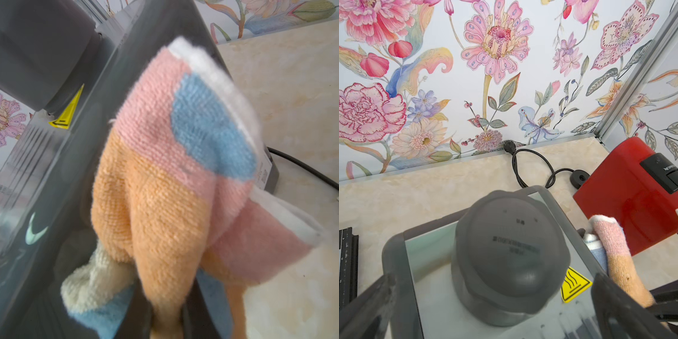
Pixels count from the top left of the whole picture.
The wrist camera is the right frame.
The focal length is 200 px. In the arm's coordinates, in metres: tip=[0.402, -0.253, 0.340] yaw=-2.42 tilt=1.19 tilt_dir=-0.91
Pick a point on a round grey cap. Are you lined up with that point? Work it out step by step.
Round grey cap: at (508, 261)
Spot straight below the gripper: (490, 292)
Gap right in the image ≈ 0.009 m
Gap up in the image ≈ 0.013 m
Image right, in the arm's axes = (cos(yaw), sin(yaw)) = (cos(-2.42), sin(-2.42)) = (-0.751, -0.661)
Image up, in the arm's axes = (-sin(yaw), cos(yaw)) = (0.661, -0.751)
Move = gap right · image right + gap up · image up = 0.009 · (-0.751, -0.661) + 0.013 · (0.661, -0.751) = (0.002, -0.016) m
New position = tip + move = (0.402, -0.253) + (0.002, -0.016) = (0.404, -0.269) m
Length of the move = √(0.002² + (-0.016)²) = 0.016 m
Lined up (within 0.02 m)? 0.016 < 0.02, so yes
